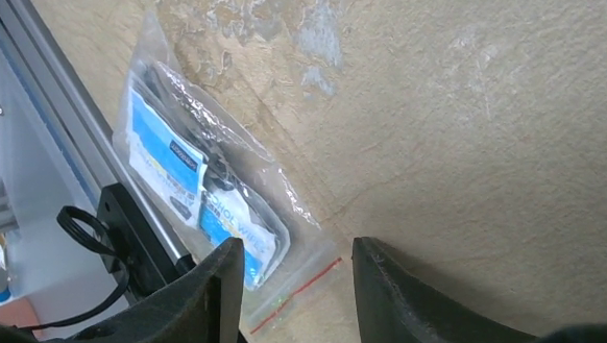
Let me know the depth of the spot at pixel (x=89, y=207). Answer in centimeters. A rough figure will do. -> 32
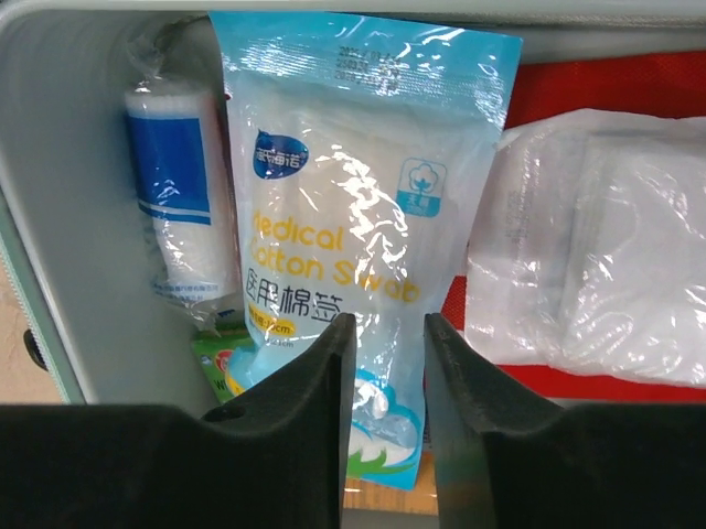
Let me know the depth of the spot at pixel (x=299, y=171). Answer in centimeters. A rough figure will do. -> 16
